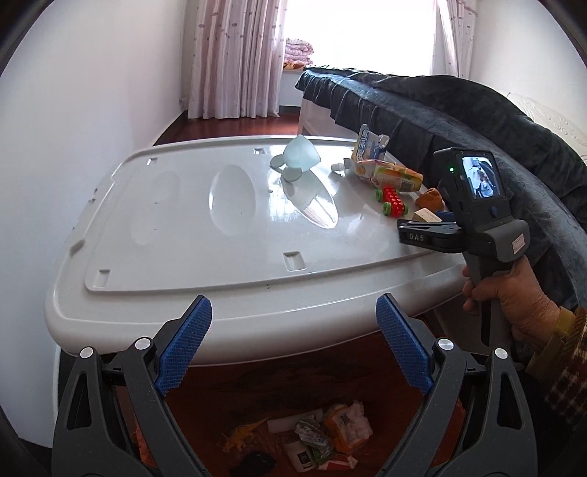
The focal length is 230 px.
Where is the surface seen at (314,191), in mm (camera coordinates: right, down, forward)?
(31, -73, 350)

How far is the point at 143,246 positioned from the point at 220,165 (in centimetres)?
21.2

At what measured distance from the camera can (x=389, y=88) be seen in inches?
22.03

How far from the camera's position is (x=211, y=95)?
1.548 meters

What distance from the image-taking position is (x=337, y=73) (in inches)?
34.44

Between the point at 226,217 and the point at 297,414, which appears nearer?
the point at 226,217

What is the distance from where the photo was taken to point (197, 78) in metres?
1.406

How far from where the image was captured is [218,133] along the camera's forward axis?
1494mm

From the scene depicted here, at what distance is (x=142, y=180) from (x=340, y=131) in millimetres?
796

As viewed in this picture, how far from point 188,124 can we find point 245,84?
23.65 inches

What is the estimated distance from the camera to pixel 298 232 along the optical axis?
0.908ft

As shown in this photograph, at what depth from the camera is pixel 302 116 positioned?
4.506 ft

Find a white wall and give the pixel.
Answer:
[73,128]

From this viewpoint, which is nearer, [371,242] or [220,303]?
[220,303]

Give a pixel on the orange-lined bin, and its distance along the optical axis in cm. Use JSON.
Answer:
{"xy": [257, 389], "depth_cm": 28.2}

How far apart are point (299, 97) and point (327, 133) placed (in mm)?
1209

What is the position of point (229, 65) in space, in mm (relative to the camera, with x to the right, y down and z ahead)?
(-532, -1412, 1385)

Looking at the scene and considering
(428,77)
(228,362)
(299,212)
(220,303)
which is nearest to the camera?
(228,362)

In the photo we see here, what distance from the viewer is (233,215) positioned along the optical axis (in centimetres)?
28.6
